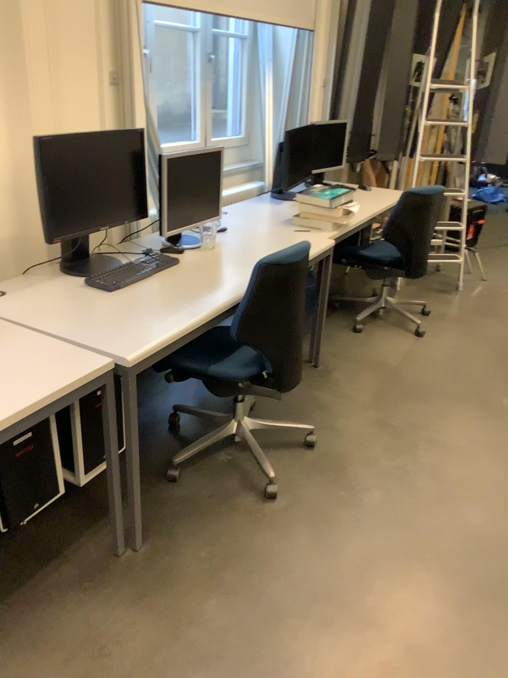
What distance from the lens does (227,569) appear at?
1824 millimetres

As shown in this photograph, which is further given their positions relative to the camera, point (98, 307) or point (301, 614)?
point (98, 307)

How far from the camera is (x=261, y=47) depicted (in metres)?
4.33

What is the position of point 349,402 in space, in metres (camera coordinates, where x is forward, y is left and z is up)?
(2.83, -0.49, -0.36)

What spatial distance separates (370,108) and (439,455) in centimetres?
290

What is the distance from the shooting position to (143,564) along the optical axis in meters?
1.83

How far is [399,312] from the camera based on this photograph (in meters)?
3.92

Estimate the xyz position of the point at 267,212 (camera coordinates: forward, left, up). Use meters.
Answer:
(3.33, -0.08, 0.71)

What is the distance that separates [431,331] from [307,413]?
139cm

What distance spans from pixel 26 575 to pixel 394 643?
1143 millimetres

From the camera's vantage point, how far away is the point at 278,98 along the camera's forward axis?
4.42m

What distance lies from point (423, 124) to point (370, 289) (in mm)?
1259

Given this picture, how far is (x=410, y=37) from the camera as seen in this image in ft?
13.6

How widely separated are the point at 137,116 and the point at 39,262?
0.80 metres

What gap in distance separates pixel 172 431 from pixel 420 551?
3.59 feet

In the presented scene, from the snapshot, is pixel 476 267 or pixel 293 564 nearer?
pixel 293 564

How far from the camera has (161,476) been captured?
2.22 m

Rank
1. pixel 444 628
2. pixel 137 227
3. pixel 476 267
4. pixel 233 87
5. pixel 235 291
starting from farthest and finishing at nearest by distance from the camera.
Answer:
pixel 476 267, pixel 233 87, pixel 137 227, pixel 235 291, pixel 444 628

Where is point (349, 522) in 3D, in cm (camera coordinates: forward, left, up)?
(205, -35, -70)

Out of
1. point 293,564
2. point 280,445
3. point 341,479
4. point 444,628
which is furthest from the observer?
point 280,445

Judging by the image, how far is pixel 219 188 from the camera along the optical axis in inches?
119

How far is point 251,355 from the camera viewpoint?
7.41 ft

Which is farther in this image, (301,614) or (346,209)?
(346,209)
